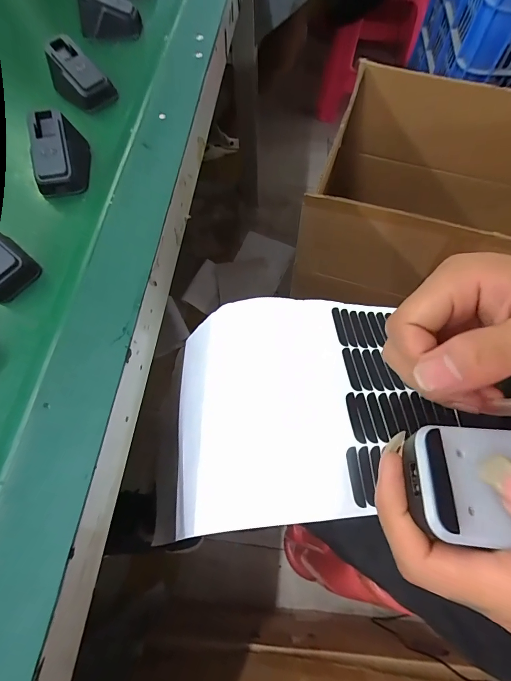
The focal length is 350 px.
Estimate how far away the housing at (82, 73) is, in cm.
36.2
